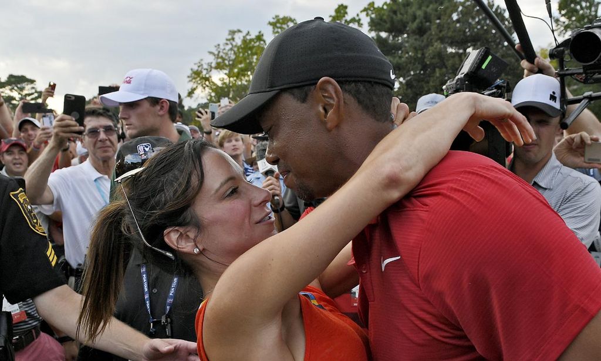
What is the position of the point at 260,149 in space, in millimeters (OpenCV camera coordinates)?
(-416, -324, 5605)

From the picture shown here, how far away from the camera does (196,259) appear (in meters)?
2.30

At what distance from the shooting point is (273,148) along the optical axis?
1.66 m

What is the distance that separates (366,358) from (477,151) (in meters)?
1.03

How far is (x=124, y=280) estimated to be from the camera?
274cm

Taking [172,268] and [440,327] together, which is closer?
[440,327]

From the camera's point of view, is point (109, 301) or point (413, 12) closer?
point (109, 301)

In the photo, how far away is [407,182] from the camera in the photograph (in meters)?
1.31

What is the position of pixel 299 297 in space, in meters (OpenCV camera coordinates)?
(0.00, 0.39, 1.77)

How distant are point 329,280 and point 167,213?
2.38 feet

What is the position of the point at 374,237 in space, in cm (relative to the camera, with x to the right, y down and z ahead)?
(21, 16, 152)

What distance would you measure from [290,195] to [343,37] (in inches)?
145

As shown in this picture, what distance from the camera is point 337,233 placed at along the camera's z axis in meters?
1.34

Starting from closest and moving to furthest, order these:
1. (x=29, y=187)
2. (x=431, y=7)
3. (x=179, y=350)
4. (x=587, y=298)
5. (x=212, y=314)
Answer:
(x=587, y=298) < (x=212, y=314) < (x=179, y=350) < (x=29, y=187) < (x=431, y=7)

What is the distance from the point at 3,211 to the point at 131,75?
104 inches

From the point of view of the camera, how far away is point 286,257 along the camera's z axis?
136 cm

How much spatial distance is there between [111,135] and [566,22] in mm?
29346

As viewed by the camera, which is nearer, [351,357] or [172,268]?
[351,357]

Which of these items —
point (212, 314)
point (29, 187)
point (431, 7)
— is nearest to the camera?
point (212, 314)

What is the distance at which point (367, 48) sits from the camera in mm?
1591

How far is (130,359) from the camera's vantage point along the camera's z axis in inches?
97.7

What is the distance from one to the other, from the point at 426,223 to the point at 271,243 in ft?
1.34

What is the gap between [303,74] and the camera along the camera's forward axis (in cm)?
152
